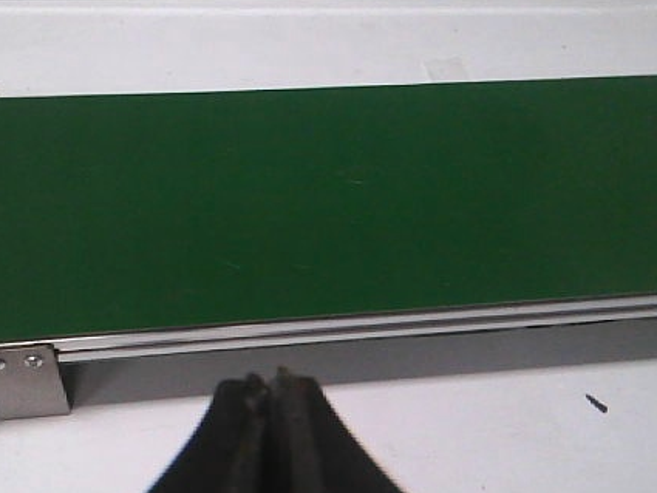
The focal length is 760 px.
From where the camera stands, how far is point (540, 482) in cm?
38.5

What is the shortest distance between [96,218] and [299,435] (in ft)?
0.924

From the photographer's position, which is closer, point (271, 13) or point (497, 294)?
point (497, 294)

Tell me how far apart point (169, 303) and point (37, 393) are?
0.077 metres

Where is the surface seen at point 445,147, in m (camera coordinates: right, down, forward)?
(0.063, -0.053, 0.415)

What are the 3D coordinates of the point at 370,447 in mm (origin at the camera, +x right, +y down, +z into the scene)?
(21, 101, 384)

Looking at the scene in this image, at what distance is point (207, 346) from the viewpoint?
0.339 metres

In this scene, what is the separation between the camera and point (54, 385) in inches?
13.41

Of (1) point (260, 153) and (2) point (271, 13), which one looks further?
(2) point (271, 13)

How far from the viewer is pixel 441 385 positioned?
0.409 m

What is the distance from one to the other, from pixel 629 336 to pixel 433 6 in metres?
0.297

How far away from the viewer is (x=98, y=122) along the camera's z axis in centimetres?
39.1

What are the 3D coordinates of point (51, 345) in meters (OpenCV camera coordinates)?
(-0.118, 0.042, 0.316)

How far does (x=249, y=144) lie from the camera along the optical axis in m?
0.397

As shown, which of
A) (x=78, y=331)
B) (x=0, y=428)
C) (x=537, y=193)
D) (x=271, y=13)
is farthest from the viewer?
(x=271, y=13)

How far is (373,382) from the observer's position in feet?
1.328

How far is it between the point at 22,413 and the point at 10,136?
0.456 feet

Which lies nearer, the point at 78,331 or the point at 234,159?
the point at 78,331

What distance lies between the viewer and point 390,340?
0.421 meters

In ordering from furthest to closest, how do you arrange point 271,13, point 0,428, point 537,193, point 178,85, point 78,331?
point 271,13, point 178,85, point 537,193, point 0,428, point 78,331

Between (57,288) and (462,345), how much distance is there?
0.220 metres

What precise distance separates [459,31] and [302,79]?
137 mm

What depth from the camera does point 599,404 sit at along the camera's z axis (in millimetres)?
417
